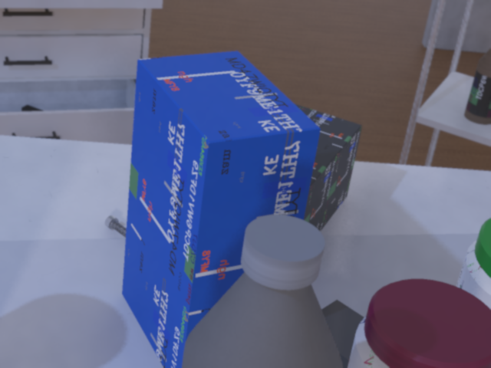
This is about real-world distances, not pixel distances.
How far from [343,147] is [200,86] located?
0.683 feet

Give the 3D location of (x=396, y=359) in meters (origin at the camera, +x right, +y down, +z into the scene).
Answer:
(0.068, 0.079, 0.411)

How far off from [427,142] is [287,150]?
7.868ft

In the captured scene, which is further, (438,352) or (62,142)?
(62,142)

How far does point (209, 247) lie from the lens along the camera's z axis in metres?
0.48

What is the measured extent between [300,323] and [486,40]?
10.850ft

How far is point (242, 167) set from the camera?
46.6 centimetres

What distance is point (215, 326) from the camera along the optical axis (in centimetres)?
35.3

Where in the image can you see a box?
[204, 185]

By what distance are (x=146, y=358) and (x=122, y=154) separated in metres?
0.25

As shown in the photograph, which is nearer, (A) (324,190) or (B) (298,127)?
(B) (298,127)

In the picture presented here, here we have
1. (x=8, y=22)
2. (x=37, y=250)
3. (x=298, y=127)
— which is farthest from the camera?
(x=8, y=22)

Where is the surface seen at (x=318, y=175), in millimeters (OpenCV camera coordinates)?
(51, -6, 642)

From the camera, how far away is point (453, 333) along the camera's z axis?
421 millimetres

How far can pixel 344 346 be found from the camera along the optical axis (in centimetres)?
54.9

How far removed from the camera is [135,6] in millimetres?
2054

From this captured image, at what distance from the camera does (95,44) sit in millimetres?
2263

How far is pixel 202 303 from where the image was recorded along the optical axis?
50.5cm
